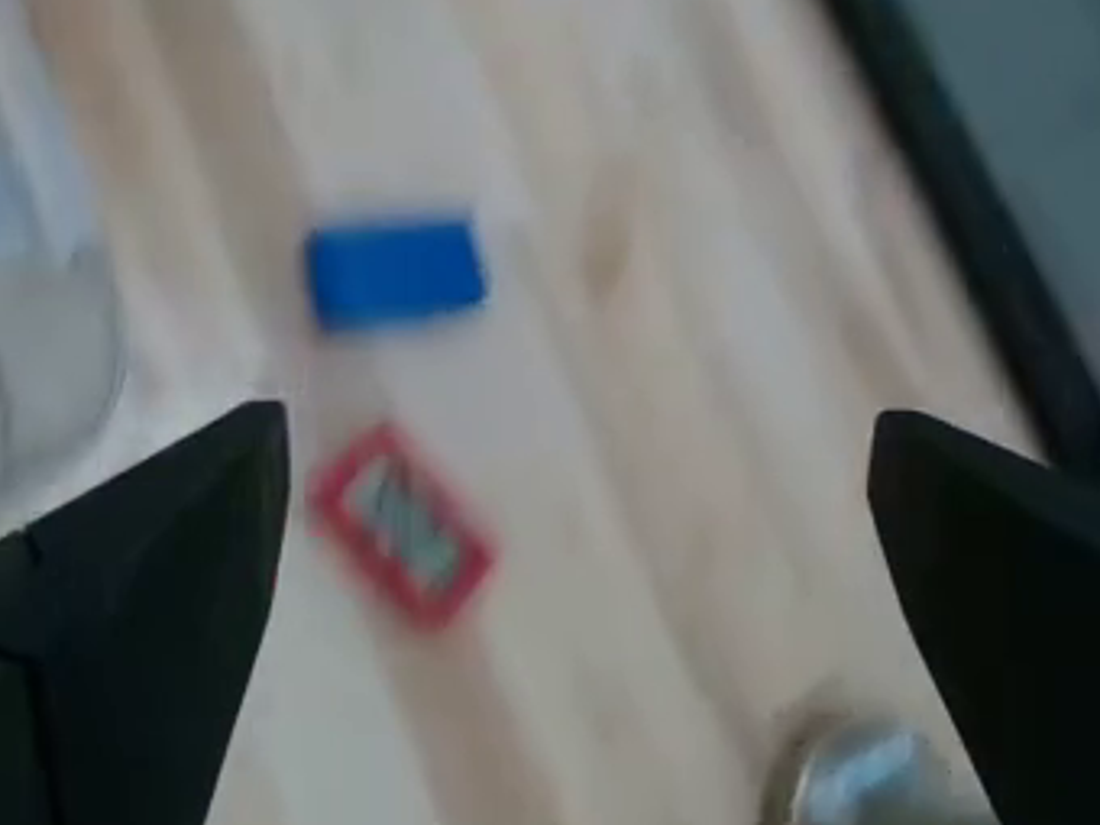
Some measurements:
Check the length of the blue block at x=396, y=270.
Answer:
64 millimeters.
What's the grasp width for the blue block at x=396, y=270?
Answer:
It's about 38 millimeters across.
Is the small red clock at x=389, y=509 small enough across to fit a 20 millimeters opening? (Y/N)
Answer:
N.
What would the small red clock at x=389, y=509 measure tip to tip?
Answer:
About 62 millimeters.
